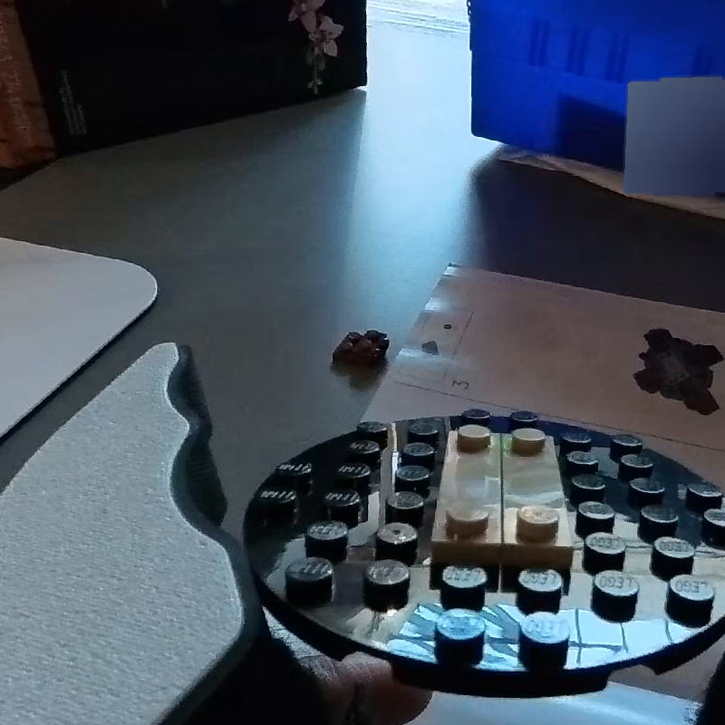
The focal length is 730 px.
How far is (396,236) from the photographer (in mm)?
375

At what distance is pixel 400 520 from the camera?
12.3cm

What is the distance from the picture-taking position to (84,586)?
0.272ft

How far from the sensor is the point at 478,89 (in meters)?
0.44

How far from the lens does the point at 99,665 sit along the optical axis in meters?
0.07

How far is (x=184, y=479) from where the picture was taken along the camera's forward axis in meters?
0.10

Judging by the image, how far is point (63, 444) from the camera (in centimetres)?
10.6

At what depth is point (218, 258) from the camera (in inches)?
13.98

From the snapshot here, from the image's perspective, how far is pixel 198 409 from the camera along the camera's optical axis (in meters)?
0.13

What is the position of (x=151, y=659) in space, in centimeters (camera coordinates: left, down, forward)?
(1.9, 2.8, 7.4)
